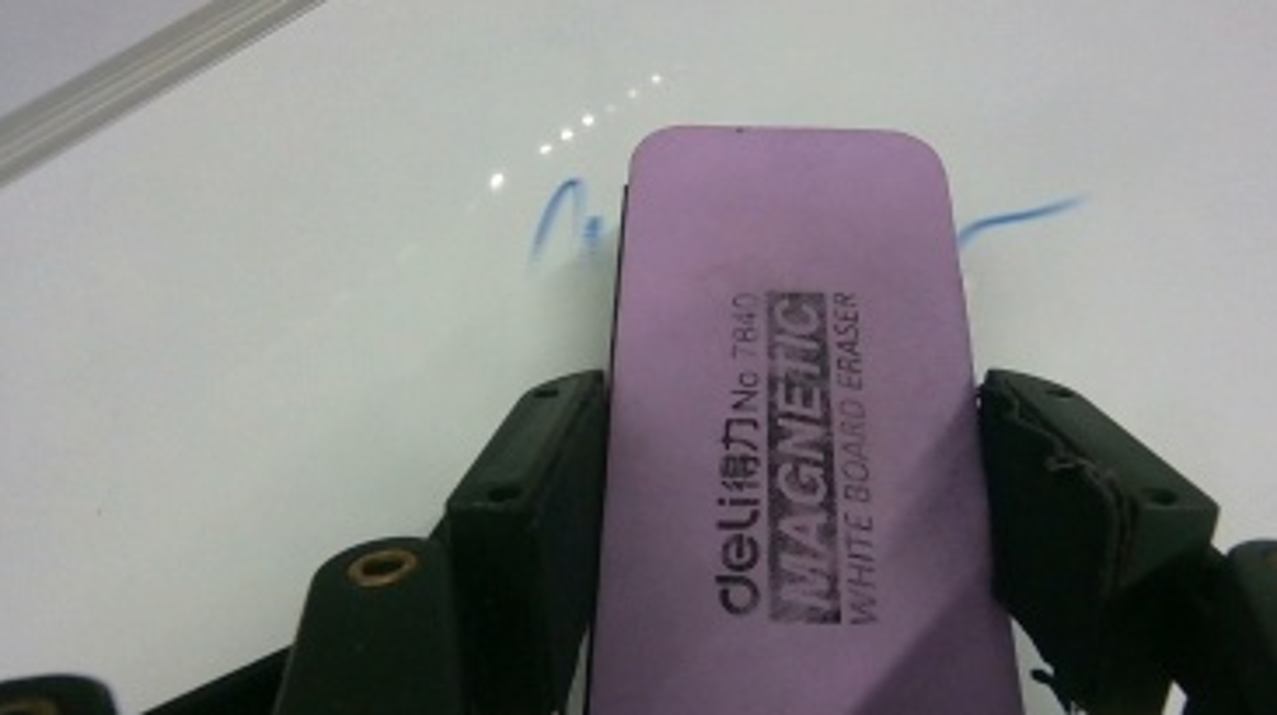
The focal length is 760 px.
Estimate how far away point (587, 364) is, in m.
0.14
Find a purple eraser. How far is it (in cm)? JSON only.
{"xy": [807, 692], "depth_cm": 7.8}
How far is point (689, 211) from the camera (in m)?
0.10
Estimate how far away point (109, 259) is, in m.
0.15
